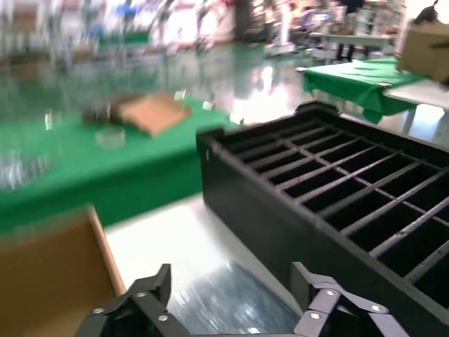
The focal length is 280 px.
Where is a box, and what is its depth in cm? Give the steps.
Location: (424, 54)
Endpoints: (423, 24), (423, 74)
Span in pixels = 74 - 24 = 50 px
True span: about 28.9 cm
Distance = focal length * true span / span in pixels = 280 * 28.9 / 50 = 161.8 cm
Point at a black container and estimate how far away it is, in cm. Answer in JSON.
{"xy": [381, 203], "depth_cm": 40.6}
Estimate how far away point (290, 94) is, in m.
3.89
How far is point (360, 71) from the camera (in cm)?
171.0
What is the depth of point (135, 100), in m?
1.21
